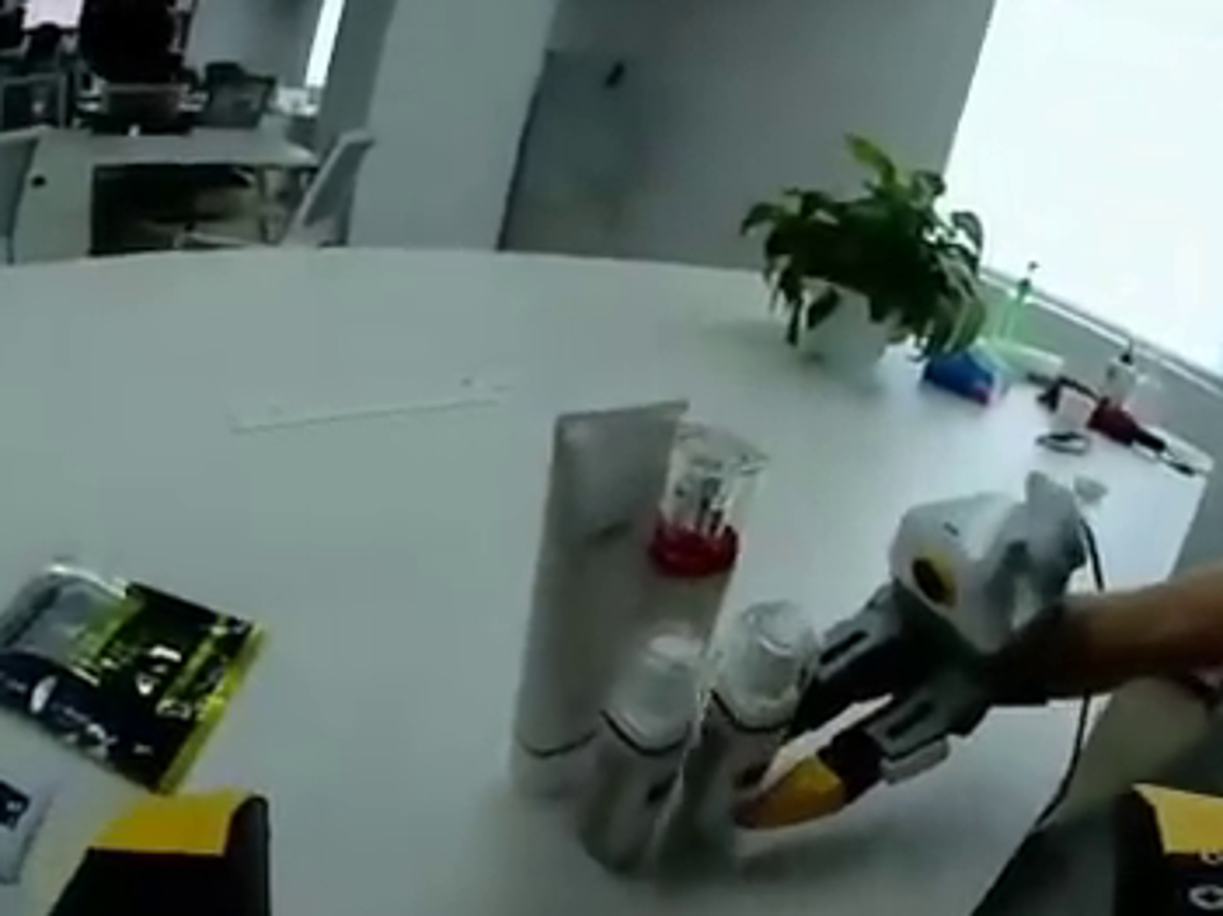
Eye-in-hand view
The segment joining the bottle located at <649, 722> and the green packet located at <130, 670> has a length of 26.3 cm.
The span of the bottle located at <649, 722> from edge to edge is 3.2 cm.
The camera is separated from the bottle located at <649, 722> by 24.7 cm.
